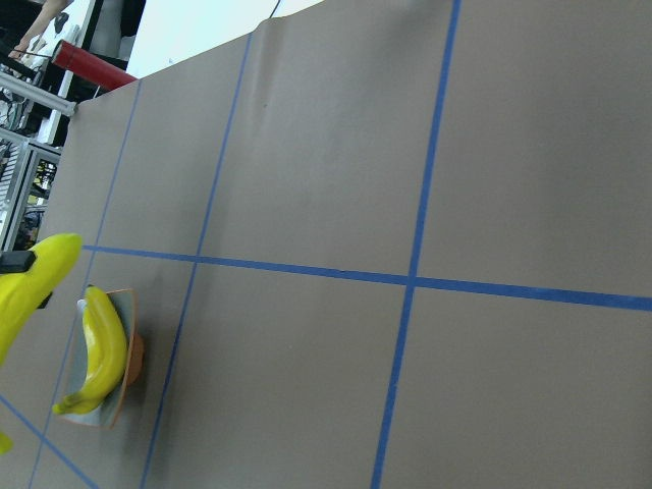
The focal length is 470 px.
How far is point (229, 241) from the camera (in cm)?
70.7
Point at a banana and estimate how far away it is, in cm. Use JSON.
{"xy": [105, 336], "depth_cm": 74.4}
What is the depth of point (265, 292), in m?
0.629
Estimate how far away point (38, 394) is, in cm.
103.9
